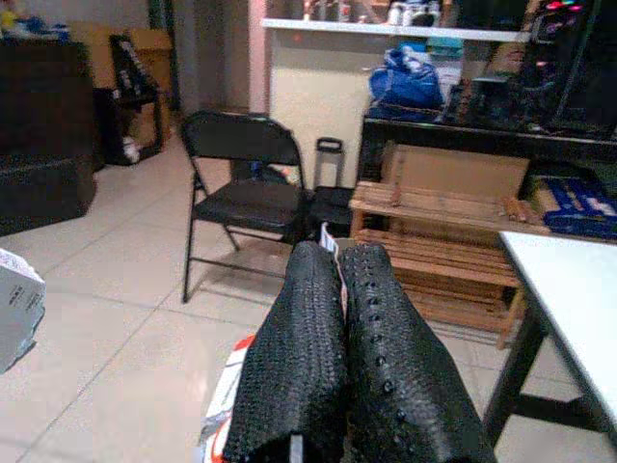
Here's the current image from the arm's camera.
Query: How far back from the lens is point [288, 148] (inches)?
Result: 43.8 inches
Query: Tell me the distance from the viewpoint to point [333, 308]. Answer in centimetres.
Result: 7.1 centimetres
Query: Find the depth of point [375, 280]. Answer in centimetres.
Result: 7.9 centimetres
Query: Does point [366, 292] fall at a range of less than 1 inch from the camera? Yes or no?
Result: no
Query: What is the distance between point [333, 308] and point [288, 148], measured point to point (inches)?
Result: 42.2 inches
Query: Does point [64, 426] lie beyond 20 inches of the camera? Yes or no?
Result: yes
